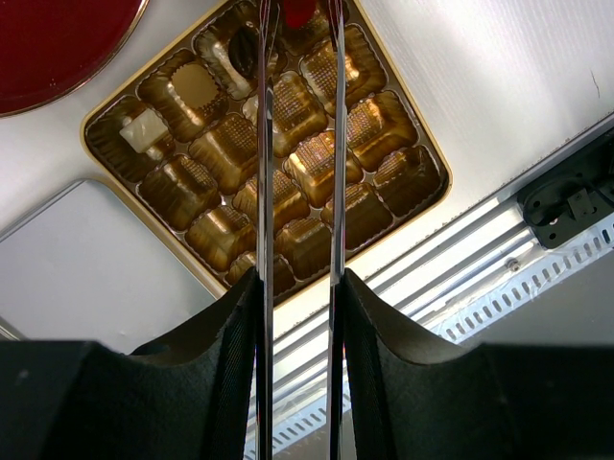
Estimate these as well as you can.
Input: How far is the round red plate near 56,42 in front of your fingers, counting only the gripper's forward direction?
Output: 17.3 cm more.
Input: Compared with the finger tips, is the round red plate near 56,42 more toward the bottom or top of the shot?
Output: The round red plate near 56,42 is nearer the top of the shot than the finger tips.
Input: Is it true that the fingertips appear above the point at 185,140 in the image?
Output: No.
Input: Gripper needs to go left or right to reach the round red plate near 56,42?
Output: I'm going with left.
